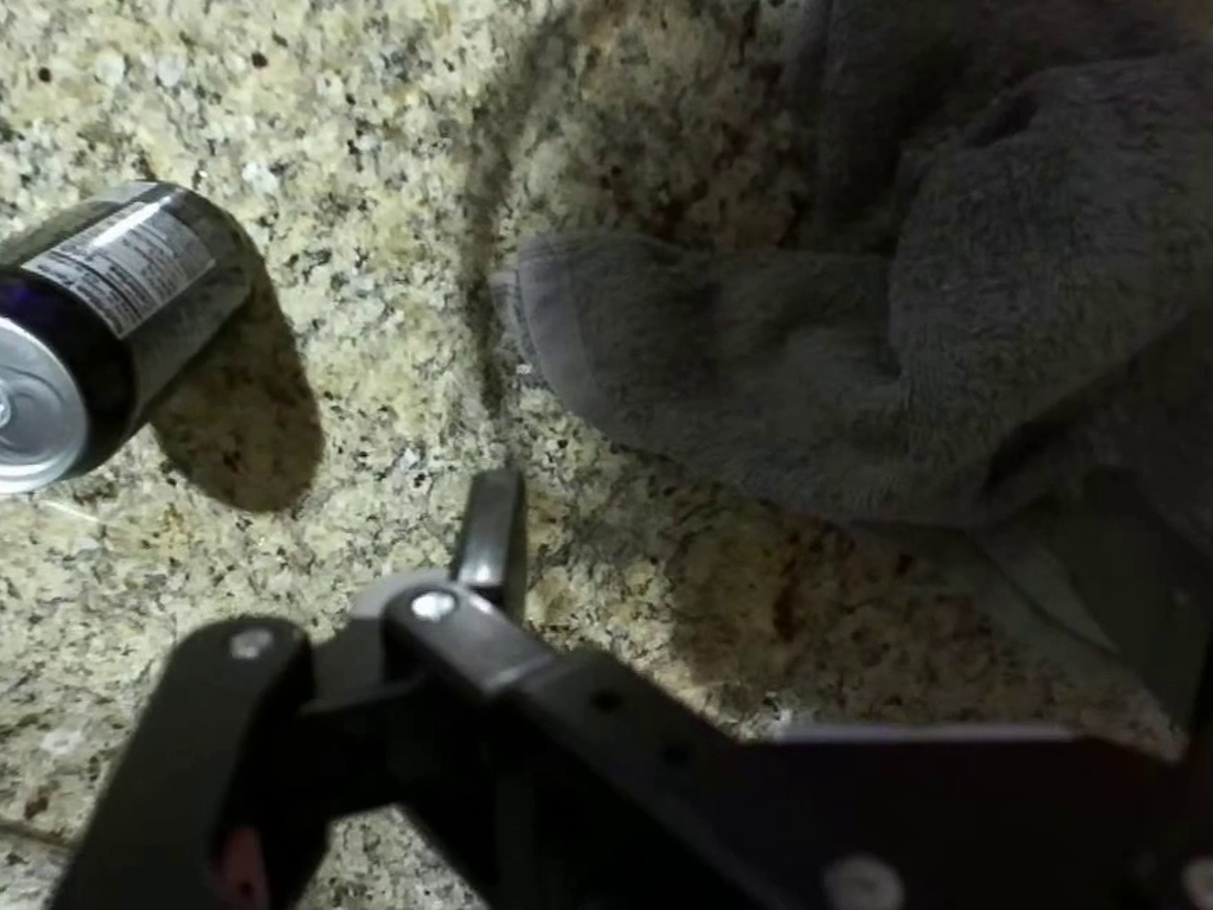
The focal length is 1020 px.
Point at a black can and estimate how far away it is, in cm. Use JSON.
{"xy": [67, 331], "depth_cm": 26.6}
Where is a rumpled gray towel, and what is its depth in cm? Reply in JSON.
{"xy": [1041, 270], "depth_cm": 26.8}
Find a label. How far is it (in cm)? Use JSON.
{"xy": [128, 266], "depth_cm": 29.7}
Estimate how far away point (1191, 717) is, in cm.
13.2
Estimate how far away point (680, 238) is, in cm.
36.8
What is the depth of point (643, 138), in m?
0.35
